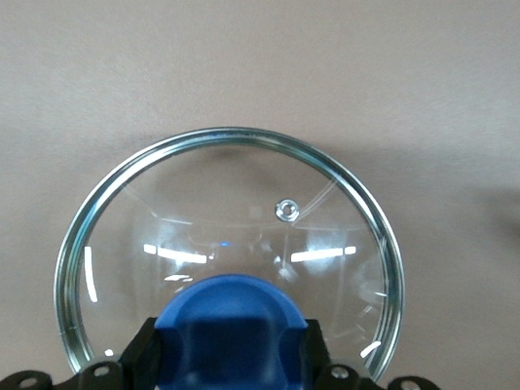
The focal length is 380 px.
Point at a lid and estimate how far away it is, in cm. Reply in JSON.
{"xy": [231, 200], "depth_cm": 23.3}
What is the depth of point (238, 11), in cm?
22.5
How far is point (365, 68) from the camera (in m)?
0.237
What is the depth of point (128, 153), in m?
0.234
